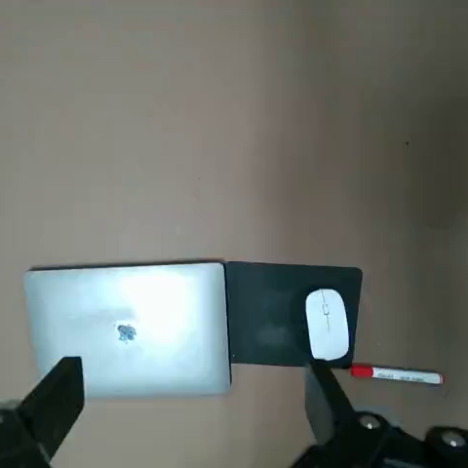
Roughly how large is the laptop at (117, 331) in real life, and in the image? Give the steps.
True span ≈ 30.5 cm
Edge pixels: (31, 335), (226, 328)
Span in the image = √((226 − 31)² + (335 − 328)²) = 195 px
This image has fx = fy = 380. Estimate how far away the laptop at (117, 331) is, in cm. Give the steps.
Depth = focal length × true span / span in the image = 380 × 30.5 / 195 = 59.4 cm
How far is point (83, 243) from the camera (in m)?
0.569
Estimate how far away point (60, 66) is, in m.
0.530
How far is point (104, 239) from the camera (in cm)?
56.8
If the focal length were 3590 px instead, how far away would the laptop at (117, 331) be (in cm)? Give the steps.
Depth = focal length × true span / span in the image = 3590 × 30.5 / 195 = 561.5 cm
